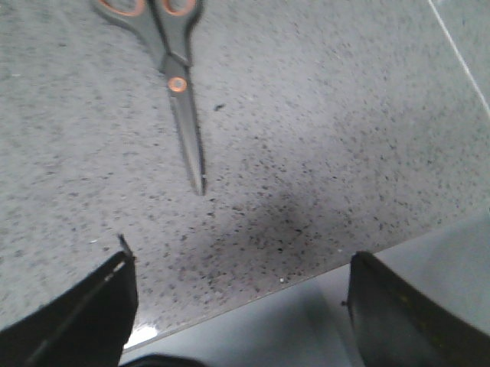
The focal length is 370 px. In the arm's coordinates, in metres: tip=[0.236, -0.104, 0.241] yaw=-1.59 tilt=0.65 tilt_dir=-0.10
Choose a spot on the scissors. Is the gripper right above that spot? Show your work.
Scissors: at (162, 26)
Spot straight below the gripper: (237, 281)
Gap right in the image ≈ -0.051 m
Gap up in the image ≈ 0.183 m
Image right, in the arm's axes = (cos(yaw), sin(yaw)) = (cos(-1.59), sin(-1.59)) = (-0.019, -1.000)
Image up, in the arm's axes = (-sin(yaw), cos(yaw)) = (1.000, -0.019)
Move = gap right · image right + gap up · image up = -0.051 · (-0.019, -1.000) + 0.183 · (1.000, -0.019) = (0.184, 0.048) m
Target = tip + move = (0.236, -0.104) + (0.184, 0.048) = (0.420, -0.056) m
Distance to move = √(0.184² + 0.048²) = 0.190 m
Lined up (within 0.02 m)? 0.190 ≥ 0.02, so no
